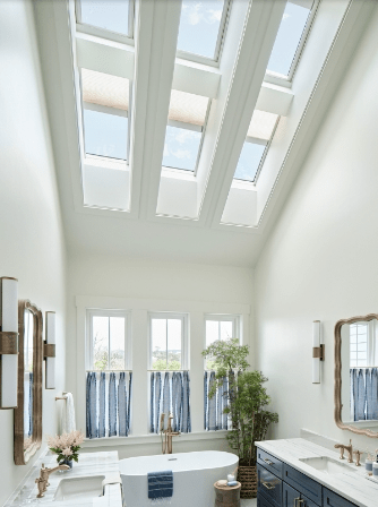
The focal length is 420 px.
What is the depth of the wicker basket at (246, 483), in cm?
455.5
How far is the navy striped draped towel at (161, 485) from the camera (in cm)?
391.0
